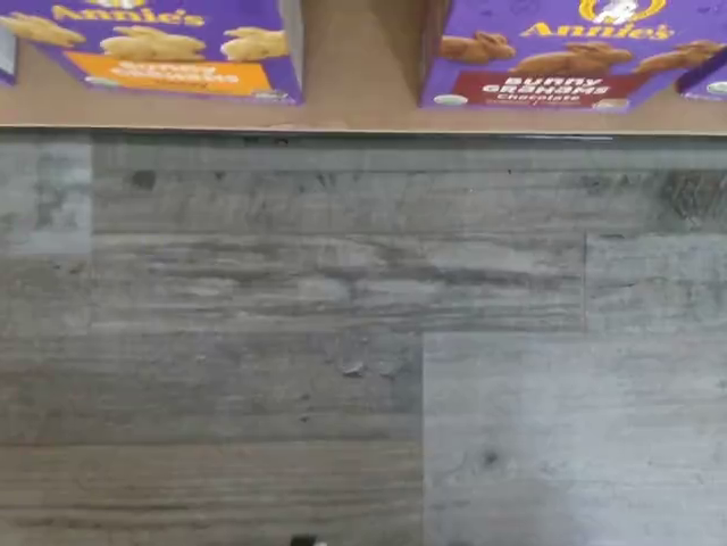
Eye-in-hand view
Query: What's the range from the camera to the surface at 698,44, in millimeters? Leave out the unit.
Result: 326
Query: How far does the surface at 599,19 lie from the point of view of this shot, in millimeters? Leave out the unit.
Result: 298
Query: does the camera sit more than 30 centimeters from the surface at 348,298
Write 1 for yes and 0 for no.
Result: 1
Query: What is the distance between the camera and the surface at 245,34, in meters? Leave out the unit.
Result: 0.325
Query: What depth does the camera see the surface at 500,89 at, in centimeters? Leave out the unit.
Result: 40.2
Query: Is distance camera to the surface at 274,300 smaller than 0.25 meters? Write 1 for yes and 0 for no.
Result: 0
